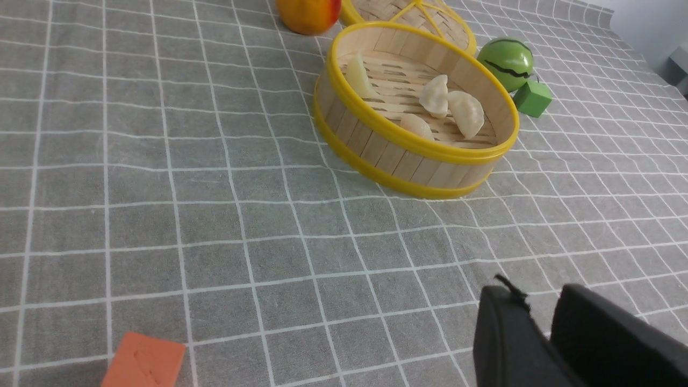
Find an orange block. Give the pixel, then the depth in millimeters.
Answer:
(144, 362), 271 millimeters

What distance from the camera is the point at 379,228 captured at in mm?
456

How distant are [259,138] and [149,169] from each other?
11.0 centimetres

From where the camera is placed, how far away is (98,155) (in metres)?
0.392

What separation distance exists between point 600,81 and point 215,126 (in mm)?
785

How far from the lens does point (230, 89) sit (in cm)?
51.1

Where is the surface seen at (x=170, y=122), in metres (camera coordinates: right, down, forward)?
(-0.163, -0.071, 0.448)

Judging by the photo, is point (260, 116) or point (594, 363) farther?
point (260, 116)

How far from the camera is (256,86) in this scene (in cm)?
52.9

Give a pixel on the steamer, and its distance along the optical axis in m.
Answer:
[397,159], 0.466 m

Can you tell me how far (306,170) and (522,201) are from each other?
0.885ft

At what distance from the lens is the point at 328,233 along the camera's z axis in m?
0.430

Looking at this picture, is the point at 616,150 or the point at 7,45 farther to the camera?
the point at 616,150

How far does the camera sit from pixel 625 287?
534 millimetres

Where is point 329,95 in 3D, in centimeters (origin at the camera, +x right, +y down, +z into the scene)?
(-1.9, -10.5, 49.2)

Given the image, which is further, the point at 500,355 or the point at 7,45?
the point at 7,45

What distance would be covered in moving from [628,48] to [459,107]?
0.853 metres

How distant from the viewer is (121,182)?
15.11 inches

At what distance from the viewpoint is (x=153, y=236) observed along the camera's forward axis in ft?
1.195
